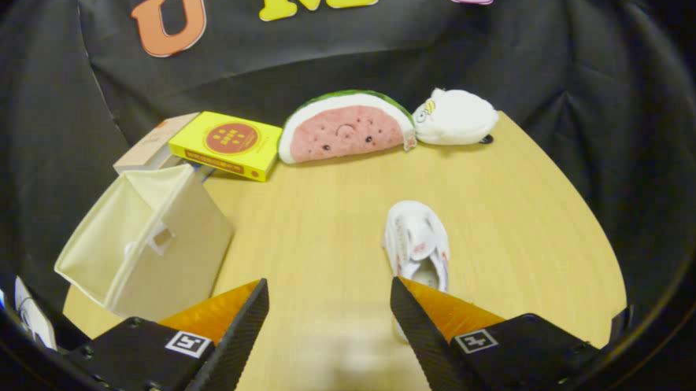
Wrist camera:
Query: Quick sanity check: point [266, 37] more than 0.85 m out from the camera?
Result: No.
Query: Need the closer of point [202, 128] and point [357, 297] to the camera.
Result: Point [357, 297].
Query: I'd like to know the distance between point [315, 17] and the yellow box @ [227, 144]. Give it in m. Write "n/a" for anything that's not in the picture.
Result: 0.495 m.
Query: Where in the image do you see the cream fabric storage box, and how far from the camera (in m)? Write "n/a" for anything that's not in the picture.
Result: [150, 245], 0.238 m
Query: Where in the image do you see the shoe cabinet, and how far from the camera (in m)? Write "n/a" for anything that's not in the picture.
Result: n/a
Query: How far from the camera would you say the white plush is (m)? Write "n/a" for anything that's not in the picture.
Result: 0.478 m.
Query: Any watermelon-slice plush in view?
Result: Yes.
